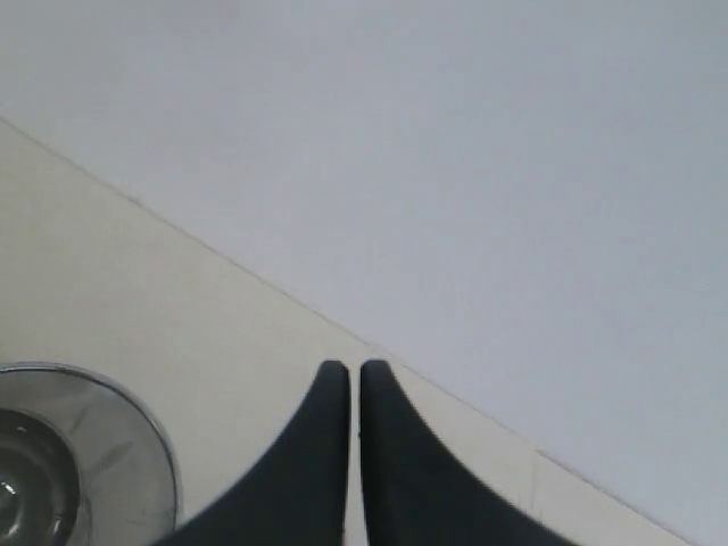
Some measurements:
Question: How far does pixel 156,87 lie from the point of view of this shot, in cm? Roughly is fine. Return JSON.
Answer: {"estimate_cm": 53}

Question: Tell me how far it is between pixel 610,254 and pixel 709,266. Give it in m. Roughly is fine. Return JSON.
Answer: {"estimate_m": 0.08}

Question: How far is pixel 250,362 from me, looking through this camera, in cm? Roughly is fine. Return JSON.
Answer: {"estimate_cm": 60}

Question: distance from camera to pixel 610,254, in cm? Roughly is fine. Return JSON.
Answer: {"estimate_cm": 50}

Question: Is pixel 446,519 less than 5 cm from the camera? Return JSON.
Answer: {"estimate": false}

